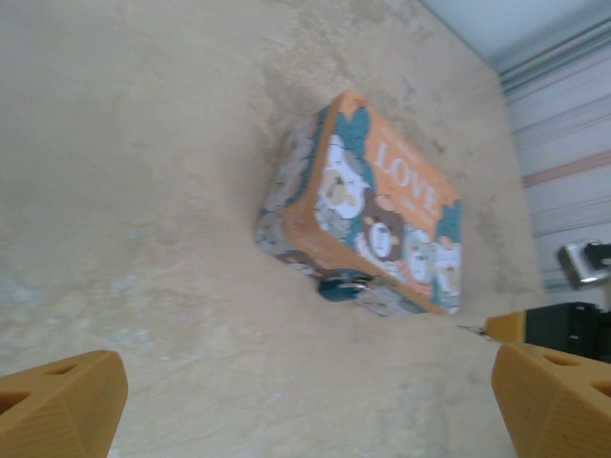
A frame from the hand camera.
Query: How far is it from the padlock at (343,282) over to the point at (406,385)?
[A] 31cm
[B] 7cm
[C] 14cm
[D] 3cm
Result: C
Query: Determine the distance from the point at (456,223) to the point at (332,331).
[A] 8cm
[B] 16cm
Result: B
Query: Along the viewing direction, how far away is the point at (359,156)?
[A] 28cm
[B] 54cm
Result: A
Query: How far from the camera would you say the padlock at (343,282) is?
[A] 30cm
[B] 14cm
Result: A
